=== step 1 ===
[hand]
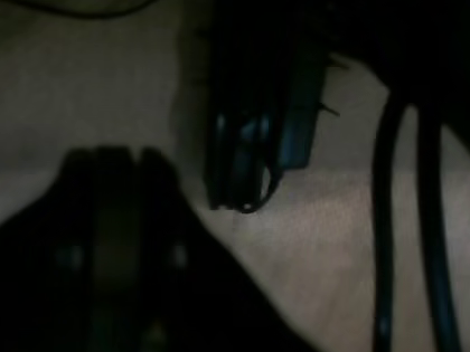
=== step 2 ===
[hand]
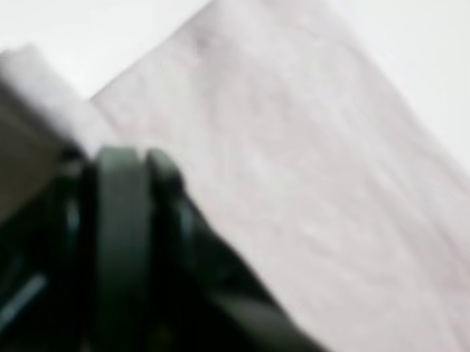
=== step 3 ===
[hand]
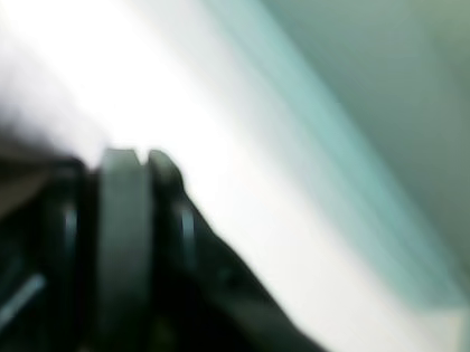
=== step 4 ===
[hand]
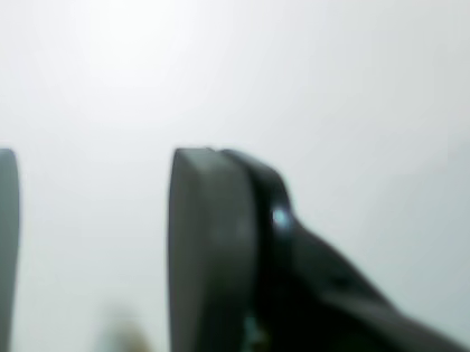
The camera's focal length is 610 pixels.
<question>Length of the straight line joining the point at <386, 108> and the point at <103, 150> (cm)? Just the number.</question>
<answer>7.9</answer>
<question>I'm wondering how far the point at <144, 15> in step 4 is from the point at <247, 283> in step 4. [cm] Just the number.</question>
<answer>11.0</answer>
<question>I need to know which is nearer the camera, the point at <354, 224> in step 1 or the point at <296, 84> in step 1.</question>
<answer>point at <296, 84> in step 1</answer>
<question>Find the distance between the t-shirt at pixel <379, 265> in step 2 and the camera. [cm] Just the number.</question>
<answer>32.5</answer>
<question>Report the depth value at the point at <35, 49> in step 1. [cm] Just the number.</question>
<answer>59.6</answer>
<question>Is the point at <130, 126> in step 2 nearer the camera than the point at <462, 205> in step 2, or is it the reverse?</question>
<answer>point at <130, 126> in step 2</answer>
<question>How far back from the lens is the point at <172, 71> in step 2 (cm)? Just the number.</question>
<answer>28.7</answer>
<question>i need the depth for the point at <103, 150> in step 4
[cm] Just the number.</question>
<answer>16.2</answer>
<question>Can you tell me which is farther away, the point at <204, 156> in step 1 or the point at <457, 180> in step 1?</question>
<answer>point at <457, 180> in step 1</answer>
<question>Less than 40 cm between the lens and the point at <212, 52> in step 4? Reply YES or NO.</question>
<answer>YES.</answer>
